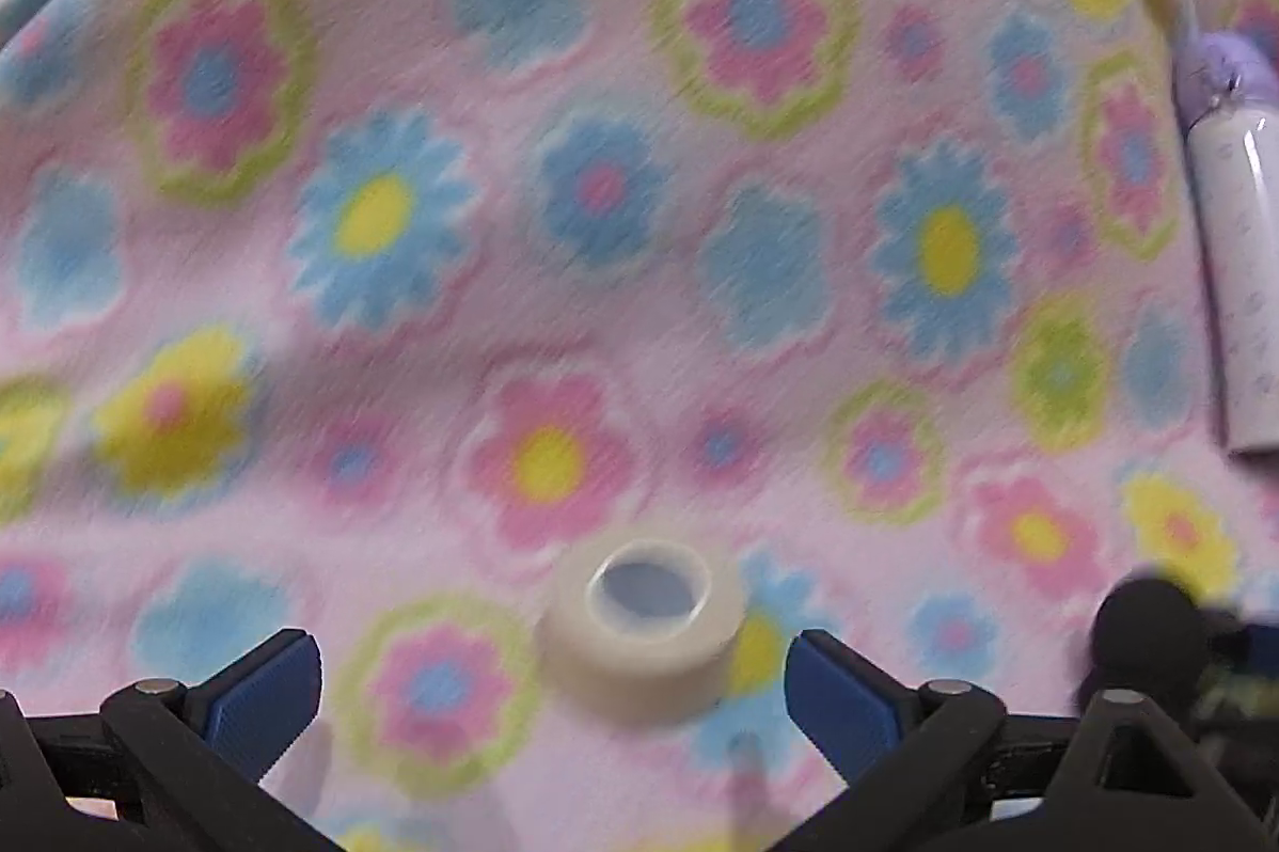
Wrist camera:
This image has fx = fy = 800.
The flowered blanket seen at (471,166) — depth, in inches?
Approximately 9.0 in.
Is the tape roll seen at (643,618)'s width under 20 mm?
No
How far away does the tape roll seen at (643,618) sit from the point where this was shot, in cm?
17.9 cm.
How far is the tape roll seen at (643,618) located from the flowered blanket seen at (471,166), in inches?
Around 5.6 in, point to point.
